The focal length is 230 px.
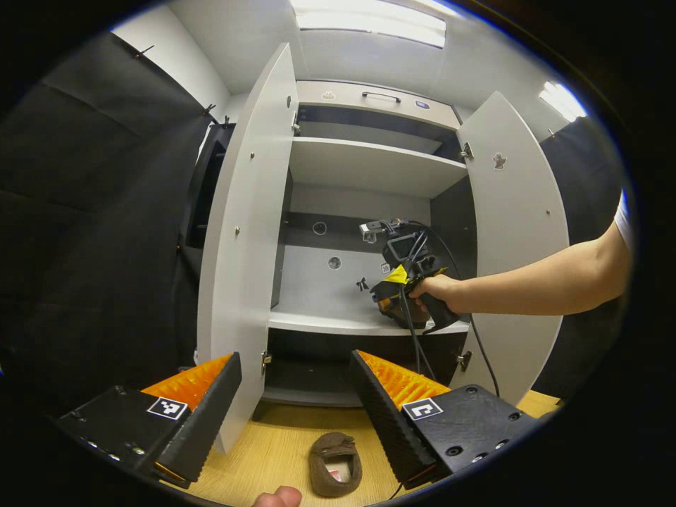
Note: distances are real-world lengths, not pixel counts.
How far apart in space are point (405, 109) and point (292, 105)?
0.323 m

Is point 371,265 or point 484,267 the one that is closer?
point 484,267

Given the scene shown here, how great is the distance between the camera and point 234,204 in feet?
0.563

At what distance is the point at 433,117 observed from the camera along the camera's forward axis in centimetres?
49.6

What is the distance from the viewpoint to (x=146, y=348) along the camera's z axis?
1.757ft

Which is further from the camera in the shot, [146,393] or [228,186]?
[228,186]

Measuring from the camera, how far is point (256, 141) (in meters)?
0.200

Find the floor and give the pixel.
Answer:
[278, 451]

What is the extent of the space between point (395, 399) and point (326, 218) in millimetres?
617

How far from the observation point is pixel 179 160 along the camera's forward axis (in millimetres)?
688

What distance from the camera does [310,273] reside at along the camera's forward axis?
2.169 feet

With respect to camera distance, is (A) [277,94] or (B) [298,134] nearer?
(A) [277,94]

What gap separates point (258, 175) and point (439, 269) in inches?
12.41

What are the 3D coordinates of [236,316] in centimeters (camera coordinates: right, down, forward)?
(-9.8, 7.1, 19.8)

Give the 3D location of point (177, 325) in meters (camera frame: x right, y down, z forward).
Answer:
(-0.636, 0.337, 0.695)

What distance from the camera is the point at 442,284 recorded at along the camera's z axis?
32.3 cm

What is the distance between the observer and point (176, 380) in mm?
78

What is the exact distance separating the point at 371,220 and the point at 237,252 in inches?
21.03
